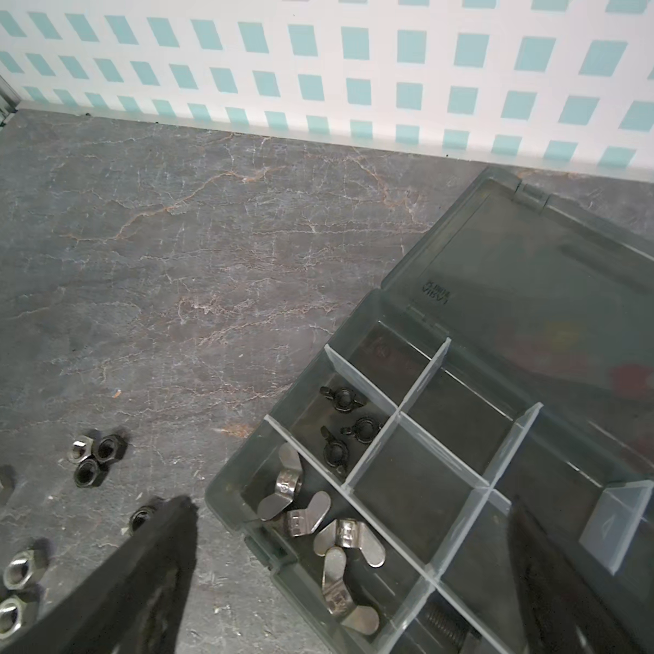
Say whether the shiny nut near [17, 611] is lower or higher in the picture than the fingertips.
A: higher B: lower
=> B
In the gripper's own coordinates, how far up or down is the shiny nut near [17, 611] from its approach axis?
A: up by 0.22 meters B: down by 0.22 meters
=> B
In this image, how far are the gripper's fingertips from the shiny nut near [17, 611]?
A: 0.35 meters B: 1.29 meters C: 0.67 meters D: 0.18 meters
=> A
